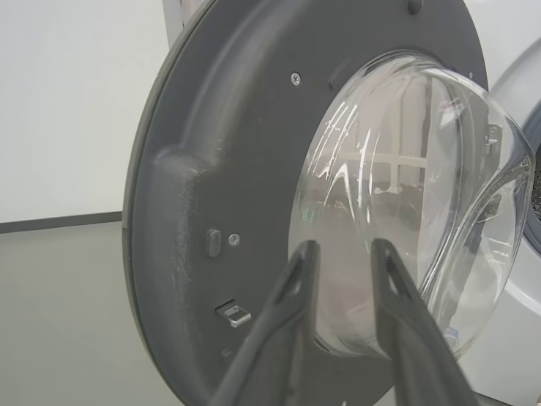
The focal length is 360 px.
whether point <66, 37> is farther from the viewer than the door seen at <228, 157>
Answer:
Yes.
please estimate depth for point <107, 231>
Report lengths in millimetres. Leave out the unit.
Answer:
1476
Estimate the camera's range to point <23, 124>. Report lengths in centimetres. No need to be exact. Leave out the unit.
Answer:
151
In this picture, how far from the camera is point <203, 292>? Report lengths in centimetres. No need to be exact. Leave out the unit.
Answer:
18
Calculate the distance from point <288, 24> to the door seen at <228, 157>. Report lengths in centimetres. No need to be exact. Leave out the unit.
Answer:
7
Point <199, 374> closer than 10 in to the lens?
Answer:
Yes.
